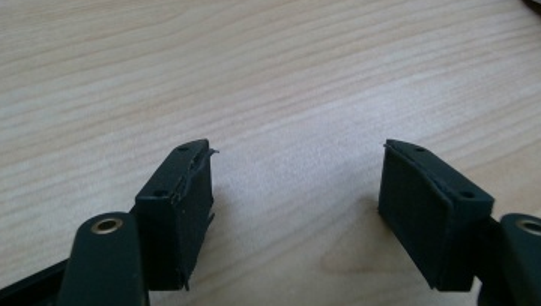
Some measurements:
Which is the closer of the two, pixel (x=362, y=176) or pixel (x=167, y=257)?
pixel (x=167, y=257)
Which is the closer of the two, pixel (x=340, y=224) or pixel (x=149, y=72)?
pixel (x=340, y=224)
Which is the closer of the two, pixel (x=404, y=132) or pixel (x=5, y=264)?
pixel (x=5, y=264)
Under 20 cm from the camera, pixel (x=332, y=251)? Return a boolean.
true
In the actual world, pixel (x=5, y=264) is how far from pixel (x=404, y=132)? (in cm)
about 14.2 cm
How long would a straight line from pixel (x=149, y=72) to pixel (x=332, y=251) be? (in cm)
about 10.3 cm
